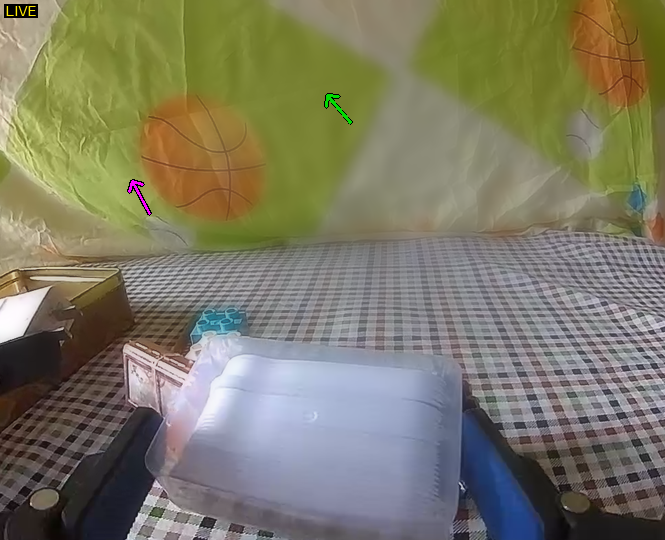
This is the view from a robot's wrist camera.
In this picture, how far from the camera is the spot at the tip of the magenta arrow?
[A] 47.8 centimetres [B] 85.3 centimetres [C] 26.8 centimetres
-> A
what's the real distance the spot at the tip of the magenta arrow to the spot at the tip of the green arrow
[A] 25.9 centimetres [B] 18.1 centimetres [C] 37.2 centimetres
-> A
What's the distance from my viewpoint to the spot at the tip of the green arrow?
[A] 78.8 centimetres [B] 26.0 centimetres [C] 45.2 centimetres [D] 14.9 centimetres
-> C
